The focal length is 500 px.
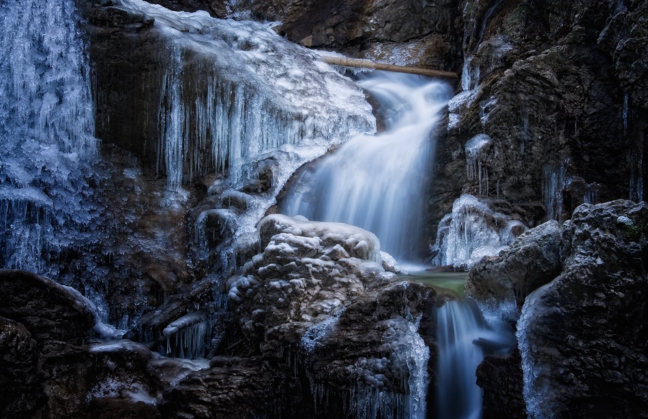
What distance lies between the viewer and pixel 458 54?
39.1 ft

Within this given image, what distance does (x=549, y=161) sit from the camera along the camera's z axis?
24.1 ft

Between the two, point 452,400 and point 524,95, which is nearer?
point 452,400

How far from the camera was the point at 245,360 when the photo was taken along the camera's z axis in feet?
17.0

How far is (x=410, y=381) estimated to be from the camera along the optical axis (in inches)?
172

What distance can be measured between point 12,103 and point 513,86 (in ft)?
27.3

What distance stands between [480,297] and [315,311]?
1628 mm

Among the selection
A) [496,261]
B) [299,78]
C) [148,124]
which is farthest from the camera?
[299,78]

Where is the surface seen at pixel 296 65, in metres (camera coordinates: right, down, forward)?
(-0.61, -3.18, 11.05)

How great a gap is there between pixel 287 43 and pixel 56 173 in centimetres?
616

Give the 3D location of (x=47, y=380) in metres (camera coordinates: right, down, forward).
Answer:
(-2.84, 1.76, 5.12)

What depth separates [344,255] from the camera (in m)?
5.50

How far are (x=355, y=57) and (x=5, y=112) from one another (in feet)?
27.5

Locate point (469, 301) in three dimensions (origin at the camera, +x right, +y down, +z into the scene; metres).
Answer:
(1.41, 0.89, 4.84)

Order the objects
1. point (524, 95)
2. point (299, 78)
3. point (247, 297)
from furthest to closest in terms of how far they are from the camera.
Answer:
point (299, 78) > point (524, 95) > point (247, 297)

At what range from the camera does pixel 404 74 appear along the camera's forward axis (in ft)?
39.3

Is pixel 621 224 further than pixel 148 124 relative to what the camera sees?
No

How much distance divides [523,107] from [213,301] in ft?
17.5

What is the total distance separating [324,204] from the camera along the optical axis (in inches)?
328

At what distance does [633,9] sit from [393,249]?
4618 mm

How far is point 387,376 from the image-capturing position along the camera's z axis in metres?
4.43

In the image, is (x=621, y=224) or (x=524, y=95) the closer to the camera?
(x=621, y=224)

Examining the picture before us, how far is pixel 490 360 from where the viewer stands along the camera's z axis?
434 cm
